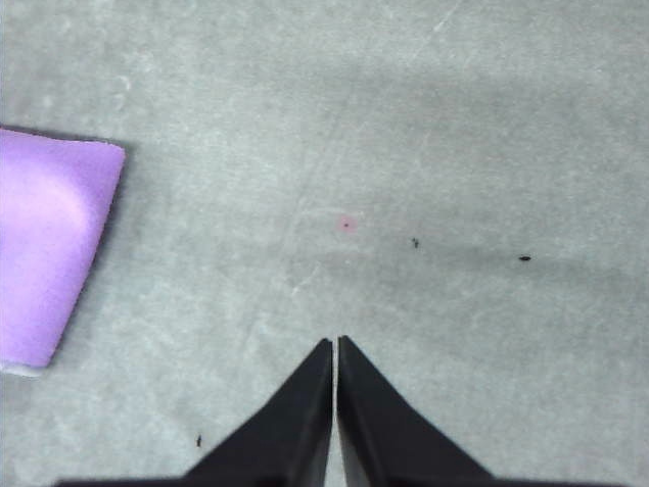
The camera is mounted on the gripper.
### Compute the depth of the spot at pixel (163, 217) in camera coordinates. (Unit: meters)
0.260 meters

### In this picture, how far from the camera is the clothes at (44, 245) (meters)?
0.255 meters

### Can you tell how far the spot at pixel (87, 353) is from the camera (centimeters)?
25.4 centimeters

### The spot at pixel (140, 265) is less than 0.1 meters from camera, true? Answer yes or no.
no

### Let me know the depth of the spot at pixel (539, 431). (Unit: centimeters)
21.0 centimeters

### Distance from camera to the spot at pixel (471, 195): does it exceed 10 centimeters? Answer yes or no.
yes

